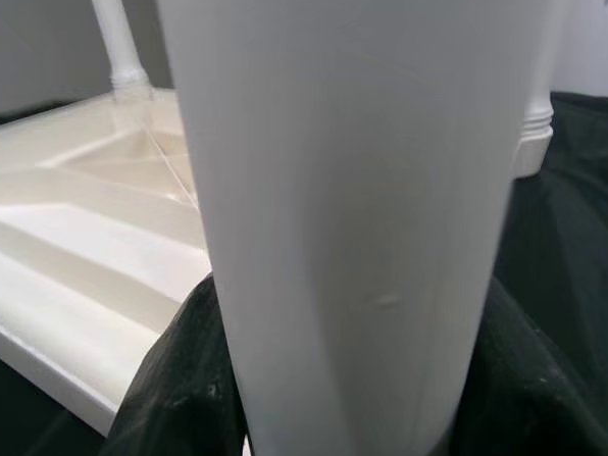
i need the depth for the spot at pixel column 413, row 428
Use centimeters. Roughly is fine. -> The depth is 6 cm.
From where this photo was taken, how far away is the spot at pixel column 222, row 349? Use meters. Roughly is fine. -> Looks like 0.06 m.
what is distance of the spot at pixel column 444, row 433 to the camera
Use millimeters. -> Maybe 61 mm.
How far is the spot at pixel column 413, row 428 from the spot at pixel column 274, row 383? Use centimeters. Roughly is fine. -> Best guess: 2 cm.
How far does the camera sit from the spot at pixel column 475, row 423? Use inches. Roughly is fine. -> It's roughly 2 in from the lens.
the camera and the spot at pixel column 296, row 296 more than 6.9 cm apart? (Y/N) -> N
